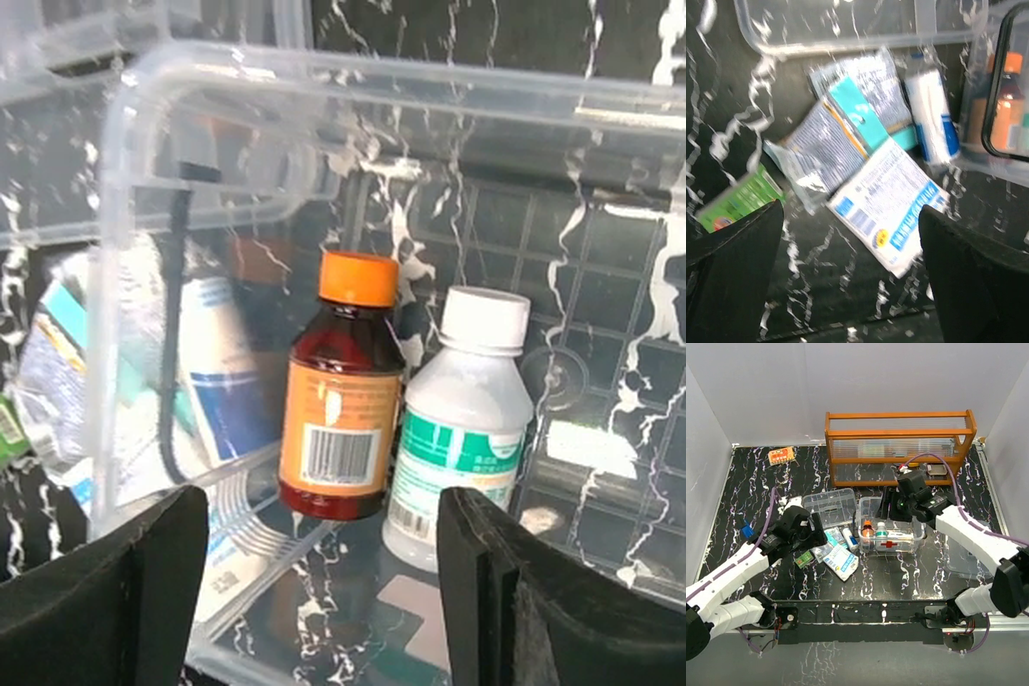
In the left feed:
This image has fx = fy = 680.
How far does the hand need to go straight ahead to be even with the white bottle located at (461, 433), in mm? Around 60 mm to go.
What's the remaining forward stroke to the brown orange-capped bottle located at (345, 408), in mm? 79 mm ahead.
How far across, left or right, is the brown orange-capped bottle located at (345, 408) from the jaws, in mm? Around 5 mm right.
